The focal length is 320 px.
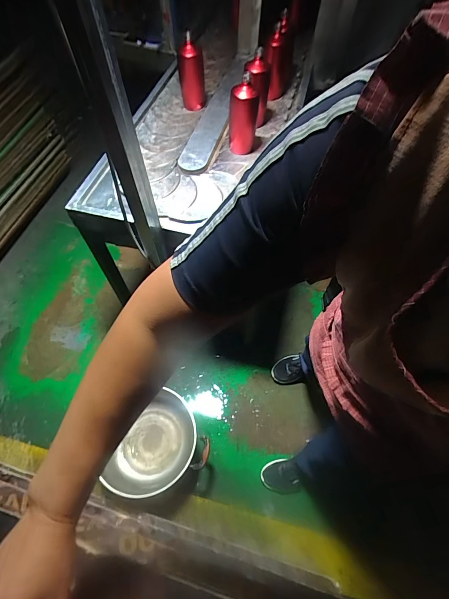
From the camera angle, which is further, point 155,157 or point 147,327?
point 155,157

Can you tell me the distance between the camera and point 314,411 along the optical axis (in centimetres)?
126.8

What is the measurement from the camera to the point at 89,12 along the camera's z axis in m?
0.406

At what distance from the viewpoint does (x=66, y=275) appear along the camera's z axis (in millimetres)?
1609

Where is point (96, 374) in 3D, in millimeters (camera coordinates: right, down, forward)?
(-122, 72, 305)

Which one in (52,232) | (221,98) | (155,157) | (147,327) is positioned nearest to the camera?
(147,327)

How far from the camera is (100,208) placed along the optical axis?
0.858 metres

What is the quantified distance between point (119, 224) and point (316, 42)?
1011 millimetres

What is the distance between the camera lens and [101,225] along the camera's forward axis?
2.887 feet

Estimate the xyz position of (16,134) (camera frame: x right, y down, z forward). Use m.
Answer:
(-1.067, -0.847, 1.641)

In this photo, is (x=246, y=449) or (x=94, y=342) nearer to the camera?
(x=246, y=449)

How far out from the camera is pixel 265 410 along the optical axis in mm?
1255

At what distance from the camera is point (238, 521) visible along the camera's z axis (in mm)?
1049

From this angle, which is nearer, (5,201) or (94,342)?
(94,342)

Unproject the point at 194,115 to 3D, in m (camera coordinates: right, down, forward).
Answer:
(-0.101, -0.623, 1.086)

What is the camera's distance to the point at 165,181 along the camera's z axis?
3.034 ft

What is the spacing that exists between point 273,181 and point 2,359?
154.0 cm

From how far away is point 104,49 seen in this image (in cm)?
45.3

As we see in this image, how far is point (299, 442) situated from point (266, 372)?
291 millimetres

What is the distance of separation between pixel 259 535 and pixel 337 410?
24.97 inches

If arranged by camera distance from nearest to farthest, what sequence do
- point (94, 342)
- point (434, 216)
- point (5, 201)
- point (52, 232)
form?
point (434, 216)
point (94, 342)
point (5, 201)
point (52, 232)

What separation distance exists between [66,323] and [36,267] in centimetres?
41.0

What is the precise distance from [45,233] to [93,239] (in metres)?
0.922
